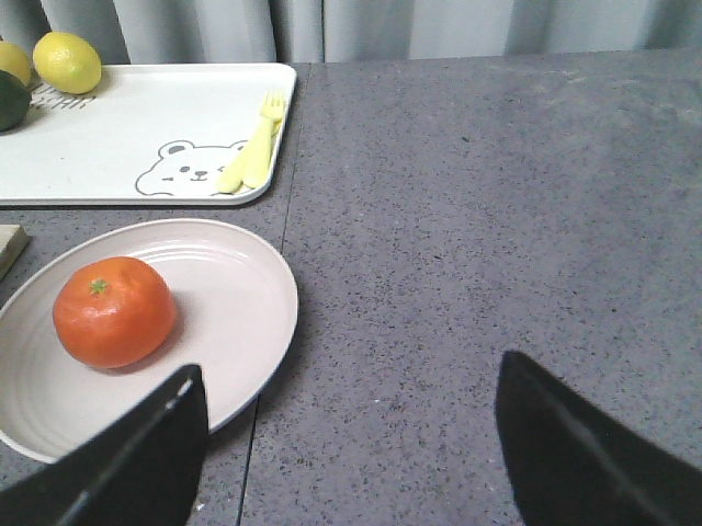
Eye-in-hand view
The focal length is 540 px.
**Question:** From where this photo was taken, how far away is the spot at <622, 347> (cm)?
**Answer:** 34.6 cm

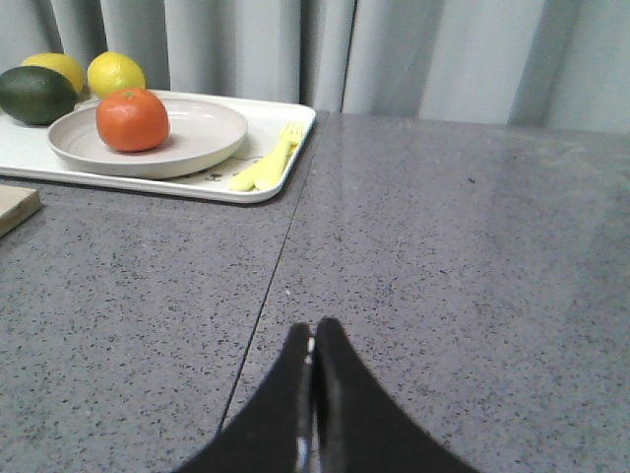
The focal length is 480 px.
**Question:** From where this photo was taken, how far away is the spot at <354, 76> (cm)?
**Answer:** 65.5 cm

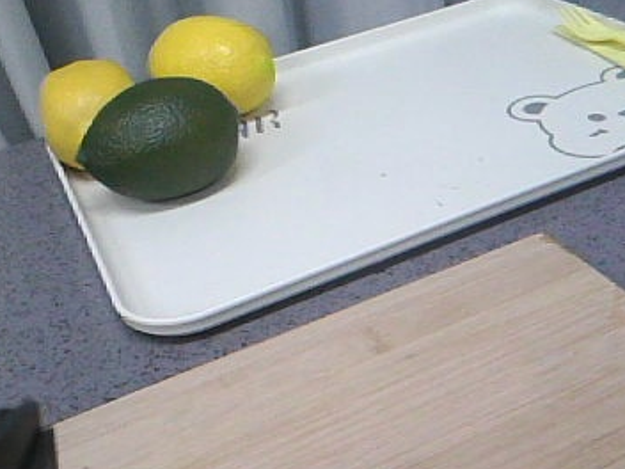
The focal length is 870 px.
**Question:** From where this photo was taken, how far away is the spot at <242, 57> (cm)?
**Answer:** 53.3 cm

